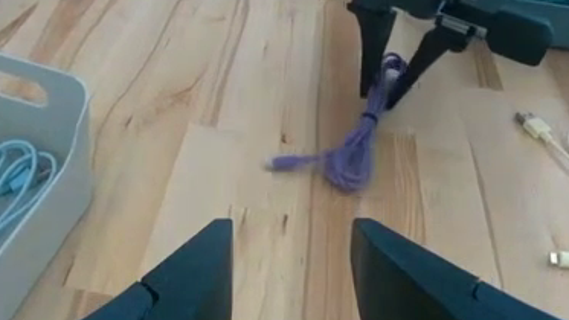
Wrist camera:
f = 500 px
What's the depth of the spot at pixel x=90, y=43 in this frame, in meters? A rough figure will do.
0.43 meters
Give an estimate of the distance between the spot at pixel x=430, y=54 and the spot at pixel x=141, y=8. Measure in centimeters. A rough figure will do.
28 centimeters
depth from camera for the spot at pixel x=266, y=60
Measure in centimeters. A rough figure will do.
45 centimeters
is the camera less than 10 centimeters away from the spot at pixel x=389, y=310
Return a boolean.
true
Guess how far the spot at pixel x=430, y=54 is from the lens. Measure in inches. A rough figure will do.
14 inches
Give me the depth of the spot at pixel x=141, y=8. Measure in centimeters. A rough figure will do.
48 centimeters
